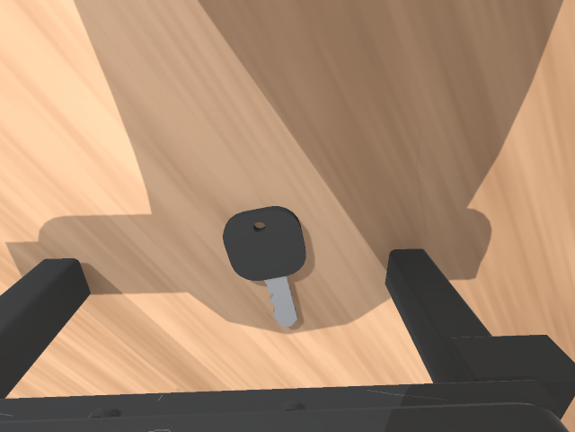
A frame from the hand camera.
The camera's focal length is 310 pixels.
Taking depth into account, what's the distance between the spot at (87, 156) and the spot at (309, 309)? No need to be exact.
Around 9 centimetres
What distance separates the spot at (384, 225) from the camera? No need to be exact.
Around 11 centimetres
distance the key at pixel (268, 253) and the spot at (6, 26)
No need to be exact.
Around 9 centimetres
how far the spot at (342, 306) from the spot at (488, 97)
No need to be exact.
Around 9 centimetres
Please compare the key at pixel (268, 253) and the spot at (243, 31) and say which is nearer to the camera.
The spot at (243, 31)
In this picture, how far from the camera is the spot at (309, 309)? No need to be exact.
Around 12 centimetres
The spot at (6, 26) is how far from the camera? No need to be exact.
Around 8 centimetres
